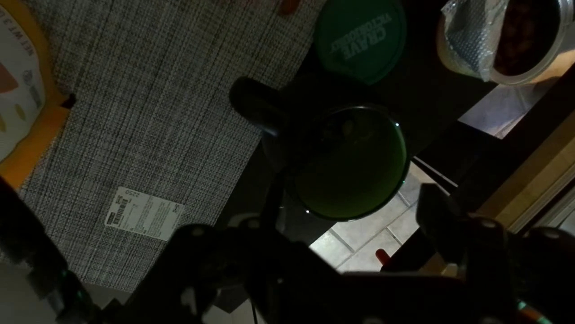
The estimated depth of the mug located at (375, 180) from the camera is 24.1 cm.
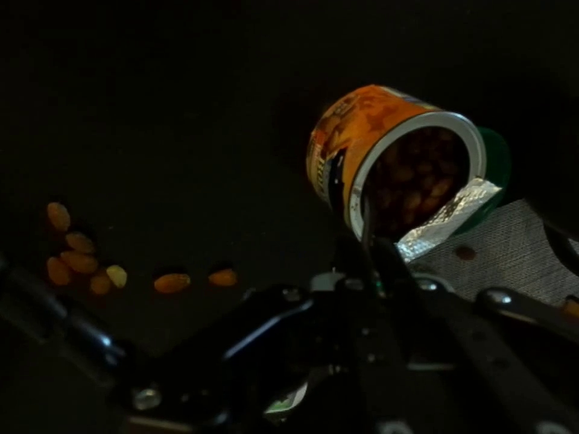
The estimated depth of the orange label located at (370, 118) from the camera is 20.4 cm.
